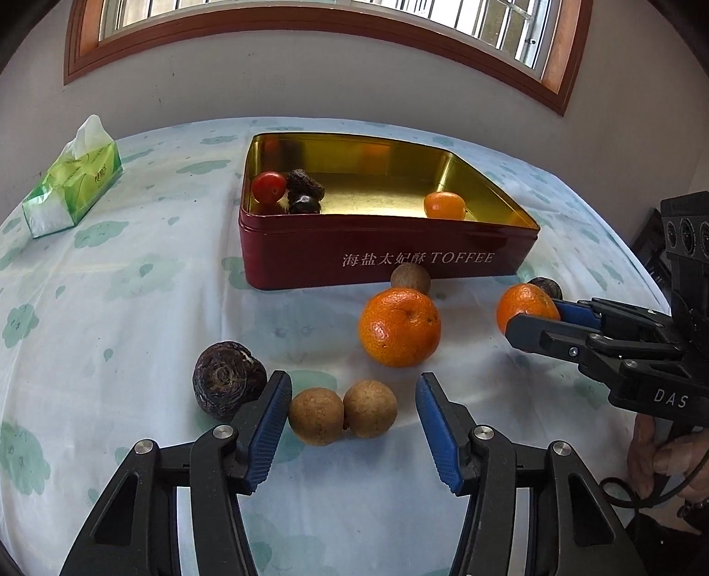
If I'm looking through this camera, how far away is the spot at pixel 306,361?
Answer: About 14.0 cm
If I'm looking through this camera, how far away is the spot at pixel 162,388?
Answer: About 11.1 cm
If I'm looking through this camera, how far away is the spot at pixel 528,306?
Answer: About 13.2 cm
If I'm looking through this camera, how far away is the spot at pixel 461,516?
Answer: About 9.1 cm
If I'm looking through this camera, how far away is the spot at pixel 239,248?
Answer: About 19.1 cm
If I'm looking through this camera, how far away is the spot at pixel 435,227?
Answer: About 16.7 cm
